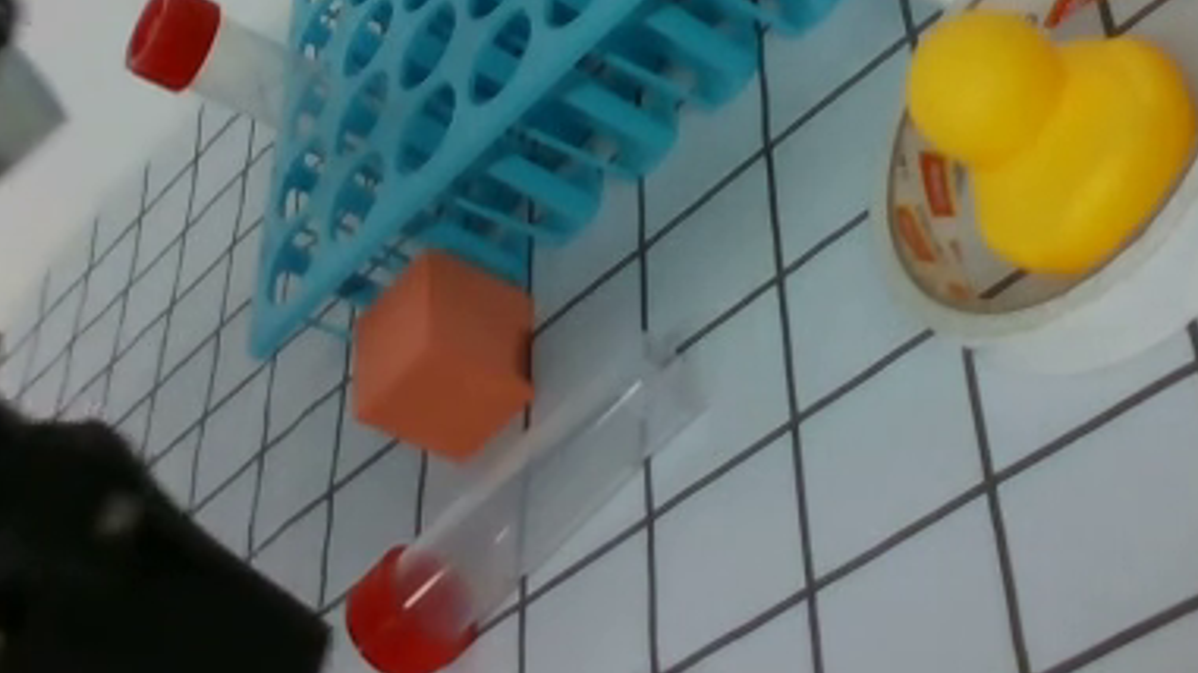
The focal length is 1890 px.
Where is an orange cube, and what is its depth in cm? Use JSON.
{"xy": [441, 350], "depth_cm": 46.4}
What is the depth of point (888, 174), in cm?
37.5
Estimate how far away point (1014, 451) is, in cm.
34.0
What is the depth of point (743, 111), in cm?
46.0
